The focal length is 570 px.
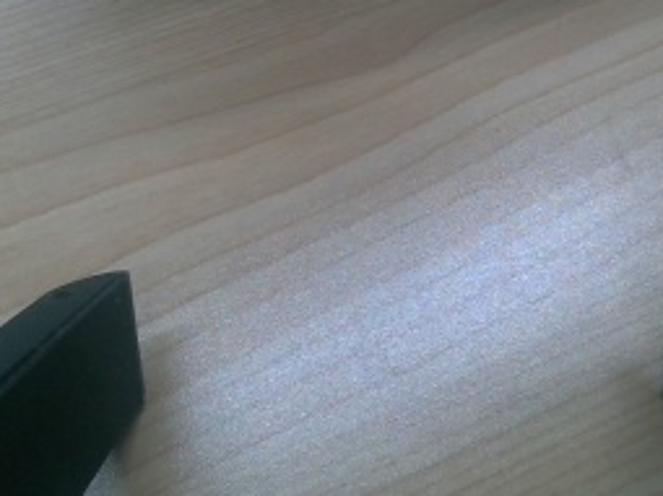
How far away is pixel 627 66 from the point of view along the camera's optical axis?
189mm

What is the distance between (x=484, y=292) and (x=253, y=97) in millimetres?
99

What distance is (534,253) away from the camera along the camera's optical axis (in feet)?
0.515

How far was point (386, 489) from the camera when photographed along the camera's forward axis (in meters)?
0.129

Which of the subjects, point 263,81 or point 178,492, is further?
point 263,81

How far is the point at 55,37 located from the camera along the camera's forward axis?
20.8 cm

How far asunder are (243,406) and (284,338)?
0.066ft

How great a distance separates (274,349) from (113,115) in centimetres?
9.9

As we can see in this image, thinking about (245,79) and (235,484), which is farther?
(245,79)

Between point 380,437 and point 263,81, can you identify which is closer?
point 380,437

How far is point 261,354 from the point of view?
146 millimetres

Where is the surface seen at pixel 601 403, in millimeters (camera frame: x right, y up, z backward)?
(67, -39, -136)

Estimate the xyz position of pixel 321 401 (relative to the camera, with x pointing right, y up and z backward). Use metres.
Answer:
(-0.002, -0.038, -0.140)

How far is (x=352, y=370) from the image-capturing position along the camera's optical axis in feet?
0.470

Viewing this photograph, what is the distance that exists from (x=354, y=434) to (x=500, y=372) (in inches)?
1.58

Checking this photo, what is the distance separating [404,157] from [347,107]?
27 millimetres

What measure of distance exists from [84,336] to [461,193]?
0.116m

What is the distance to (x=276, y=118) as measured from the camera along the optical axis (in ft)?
0.607

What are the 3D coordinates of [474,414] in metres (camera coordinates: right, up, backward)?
(0.035, -0.041, -0.136)

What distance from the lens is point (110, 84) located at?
0.640ft

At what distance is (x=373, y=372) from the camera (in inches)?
5.62
